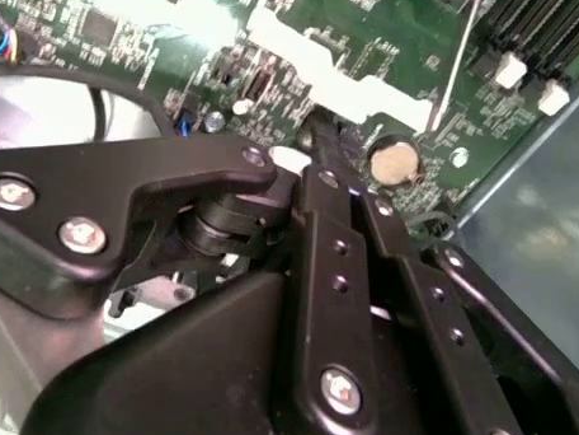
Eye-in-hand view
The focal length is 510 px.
1. What is the distance between the camera and the spot at <536, 169>?
0.192 metres
2. What is the distance between the camera and the spot at <474, 64>?
0.167 metres
3. What is the distance between the camera and the spot at <380, 29>?
0.175 metres
4. What is the distance between the camera and the spot at <38, 242>?
0.066 metres
5. What is the distance between the camera and the spot at <380, 324>?
0.093 metres
6. What is the distance between the camera and the spot at <399, 232>?
0.120 metres
